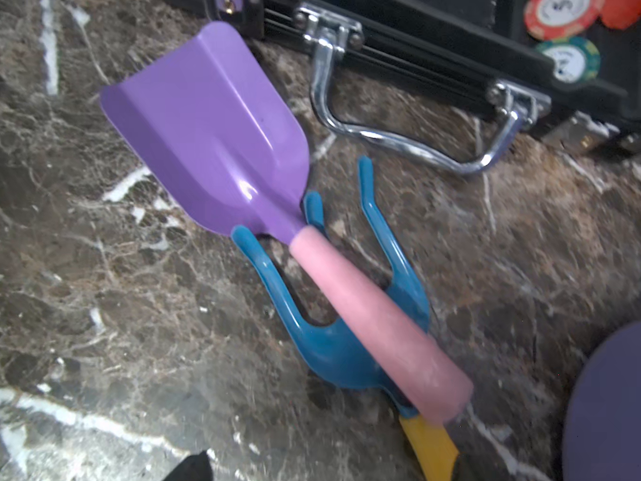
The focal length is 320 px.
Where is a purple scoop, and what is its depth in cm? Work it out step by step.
Location: (200, 114)
Edge pixels: (165, 187), (286, 105)
Apparent span = sqrt((286 - 165)**2 + (187 - 105)**2) = 146 px
Actual span ~ 6.8 cm
Distance from the camera = focal length * actual span / apparent span = 320 * 6.8 / 146 = 14.9 cm
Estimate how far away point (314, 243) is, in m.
0.149
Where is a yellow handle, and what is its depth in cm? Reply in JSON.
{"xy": [432, 444], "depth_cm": 14.9}
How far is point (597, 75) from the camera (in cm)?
19.3
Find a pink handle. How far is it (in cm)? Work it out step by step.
Location: (425, 374)
Edge pixels: (297, 234), (459, 412)
Apparent span = sqrt((459 - 297)**2 + (412 - 234)**2) = 241 px
Actual span ~ 9.9 cm
Distance from the camera = focal length * actual span / apparent span = 320 * 9.9 / 241 = 13.1 cm
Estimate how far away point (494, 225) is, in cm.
19.2
